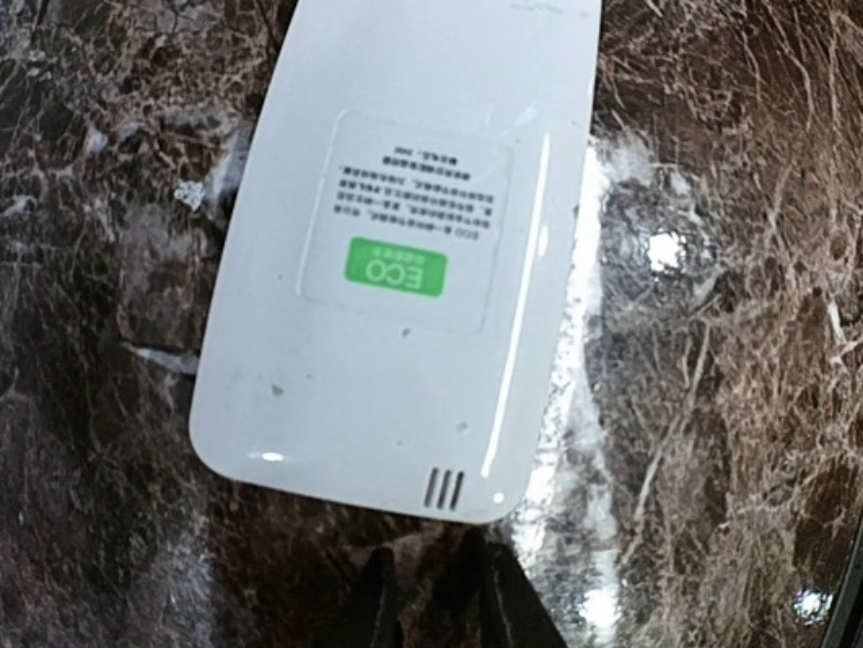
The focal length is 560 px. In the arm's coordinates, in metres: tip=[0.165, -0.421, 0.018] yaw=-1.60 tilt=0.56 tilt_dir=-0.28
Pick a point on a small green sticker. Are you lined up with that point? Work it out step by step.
Small green sticker: pixel (386, 266)
Where the gripper would land: (438, 559)
Offset right in the image ≈ -0.011 m
Offset up in the image ≈ 0.054 m
Image right, in the arm's axes = (cos(yaw), sin(yaw)) = (cos(-1.60), sin(-1.60)) = (-0.029, -1.000)
Image up, in the arm's axes = (-sin(yaw), cos(yaw)) = (1.000, -0.029)
Move = offset right * image right + offset up * image up = -0.011 * (-0.029, -1.000) + 0.054 * (1.000, -0.029) = (0.054, 0.009) m
Goal = tip + move = (0.165, -0.421) + (0.054, 0.009) = (0.219, -0.412) m
Length of the move = sqrt(0.054^2 + 0.009^2) = 0.055 m
Lined up (within 0.02 m)? 0.055 >= 0.02, so no
